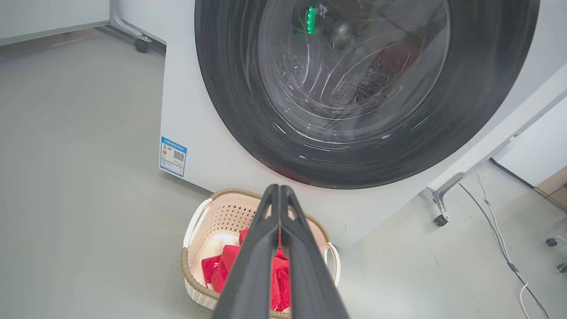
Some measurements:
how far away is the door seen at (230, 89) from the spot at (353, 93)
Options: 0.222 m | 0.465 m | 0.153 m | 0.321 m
0.222 m
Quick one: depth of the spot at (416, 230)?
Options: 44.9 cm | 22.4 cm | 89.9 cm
89.9 cm
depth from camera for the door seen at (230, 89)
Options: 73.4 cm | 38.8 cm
38.8 cm
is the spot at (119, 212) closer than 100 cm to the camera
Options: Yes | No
Yes
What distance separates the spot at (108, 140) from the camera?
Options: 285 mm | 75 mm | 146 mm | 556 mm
556 mm
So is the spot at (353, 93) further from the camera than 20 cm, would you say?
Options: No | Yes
Yes
